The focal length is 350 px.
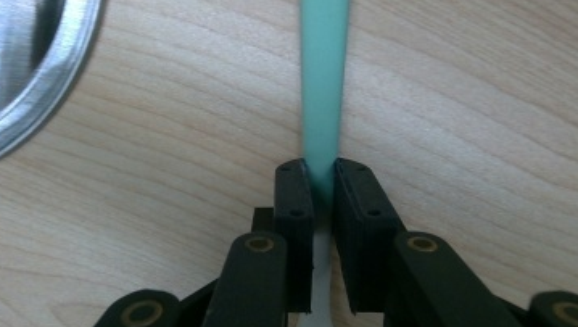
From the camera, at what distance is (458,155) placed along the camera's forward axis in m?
0.11

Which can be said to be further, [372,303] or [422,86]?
[422,86]

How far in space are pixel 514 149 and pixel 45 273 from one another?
15.8cm

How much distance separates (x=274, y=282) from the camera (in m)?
0.06

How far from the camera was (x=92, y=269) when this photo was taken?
11.7 centimetres

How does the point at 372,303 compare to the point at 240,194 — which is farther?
the point at 240,194

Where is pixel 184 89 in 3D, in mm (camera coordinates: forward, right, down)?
(110, -33, -23)

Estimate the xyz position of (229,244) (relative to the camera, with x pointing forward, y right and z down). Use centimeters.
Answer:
(11.4, -1.9, 2.6)

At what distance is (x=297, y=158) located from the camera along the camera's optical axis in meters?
0.10

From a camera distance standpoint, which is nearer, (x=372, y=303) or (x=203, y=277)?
(x=372, y=303)

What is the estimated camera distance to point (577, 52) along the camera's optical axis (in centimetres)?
10.3

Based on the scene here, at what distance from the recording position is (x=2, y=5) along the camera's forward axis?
0.11m

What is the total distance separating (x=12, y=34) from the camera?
10.9 centimetres

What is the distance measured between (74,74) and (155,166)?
0.124 feet

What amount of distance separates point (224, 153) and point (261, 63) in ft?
0.10

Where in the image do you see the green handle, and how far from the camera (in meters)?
[324, 70], 0.087 meters

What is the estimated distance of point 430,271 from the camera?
0.201 ft

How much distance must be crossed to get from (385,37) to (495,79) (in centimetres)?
3.5
